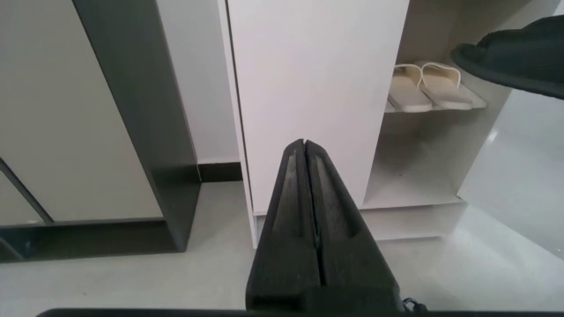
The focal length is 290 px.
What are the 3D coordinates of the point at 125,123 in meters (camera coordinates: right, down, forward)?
(-0.255, -0.063, 0.468)

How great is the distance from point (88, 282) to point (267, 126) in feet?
1.832

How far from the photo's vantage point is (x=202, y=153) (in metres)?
0.833

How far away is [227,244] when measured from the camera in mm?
719

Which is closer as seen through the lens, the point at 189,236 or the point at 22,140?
the point at 22,140

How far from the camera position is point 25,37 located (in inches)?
14.98

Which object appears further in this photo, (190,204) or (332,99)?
(190,204)

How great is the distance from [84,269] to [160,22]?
1.937 feet

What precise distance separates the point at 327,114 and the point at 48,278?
72.6cm

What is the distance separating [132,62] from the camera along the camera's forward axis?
19.16 inches

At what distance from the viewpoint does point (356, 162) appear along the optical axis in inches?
21.54

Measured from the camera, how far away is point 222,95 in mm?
724

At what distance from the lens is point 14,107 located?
44.0cm

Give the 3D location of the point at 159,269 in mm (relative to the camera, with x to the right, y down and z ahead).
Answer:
(-285, 250, 669)

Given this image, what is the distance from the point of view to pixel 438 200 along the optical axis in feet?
2.088

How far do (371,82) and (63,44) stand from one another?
1.448 ft

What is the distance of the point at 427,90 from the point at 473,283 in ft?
1.456

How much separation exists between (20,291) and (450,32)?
3.730 ft

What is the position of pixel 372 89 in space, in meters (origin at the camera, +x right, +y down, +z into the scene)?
(0.142, -0.114, 0.451)

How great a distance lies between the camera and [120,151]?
498 mm

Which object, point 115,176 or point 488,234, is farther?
point 488,234
